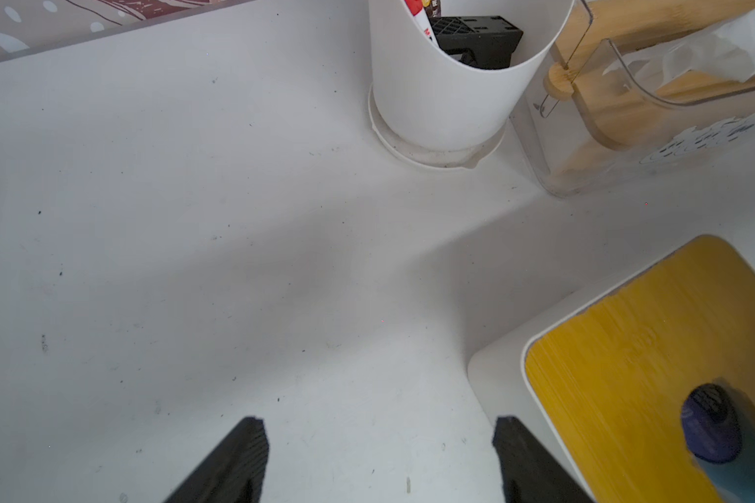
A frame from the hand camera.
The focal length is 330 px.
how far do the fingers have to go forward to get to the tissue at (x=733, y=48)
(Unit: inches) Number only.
4.9
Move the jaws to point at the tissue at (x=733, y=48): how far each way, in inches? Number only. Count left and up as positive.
[-6.9, 3.7]
